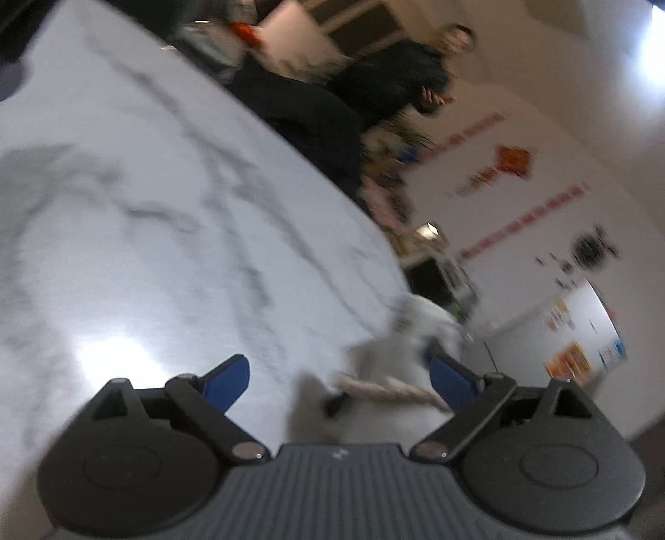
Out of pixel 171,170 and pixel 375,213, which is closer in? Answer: Pixel 171,170.
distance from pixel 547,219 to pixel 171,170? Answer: They're about 2.82 meters apart.
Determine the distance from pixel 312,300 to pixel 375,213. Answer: approx 2.75 meters
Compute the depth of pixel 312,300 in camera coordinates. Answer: Depth: 0.30 meters.
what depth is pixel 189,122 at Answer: It's about 0.25 meters away.
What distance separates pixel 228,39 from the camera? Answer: I'd estimate 1.80 meters.
